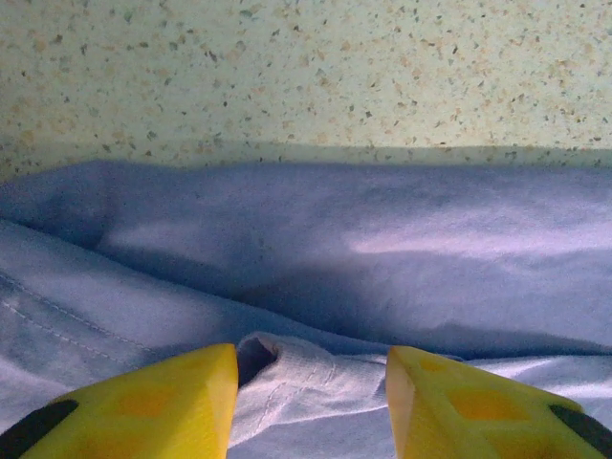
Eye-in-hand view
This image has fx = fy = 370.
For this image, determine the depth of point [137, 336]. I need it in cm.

12.2

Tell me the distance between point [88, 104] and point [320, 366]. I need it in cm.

12.3

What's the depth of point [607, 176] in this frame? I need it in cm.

16.7

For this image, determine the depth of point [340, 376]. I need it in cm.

13.3

